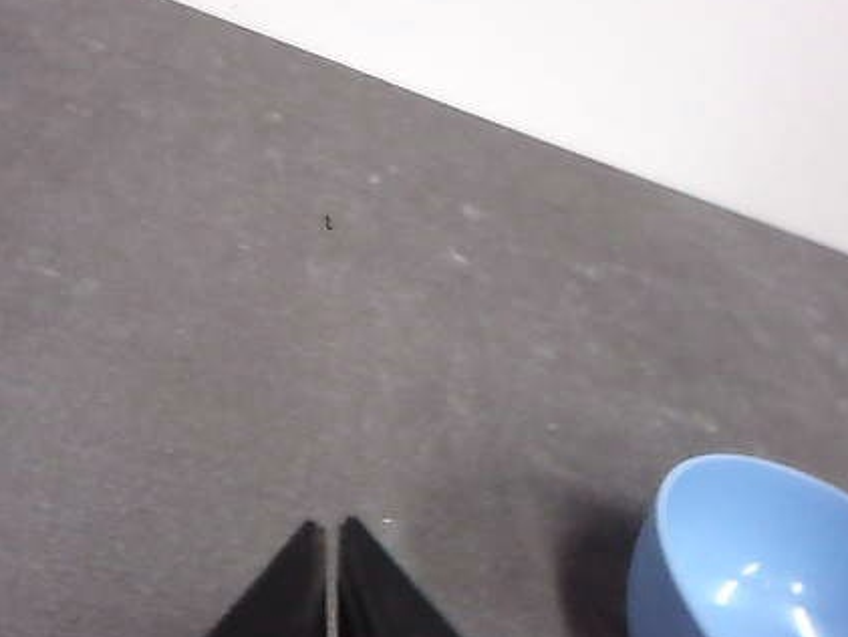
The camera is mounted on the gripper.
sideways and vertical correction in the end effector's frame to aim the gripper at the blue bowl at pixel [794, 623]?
right by 0.160 metres, down by 0.138 metres

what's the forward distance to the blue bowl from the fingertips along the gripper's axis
0.159 metres

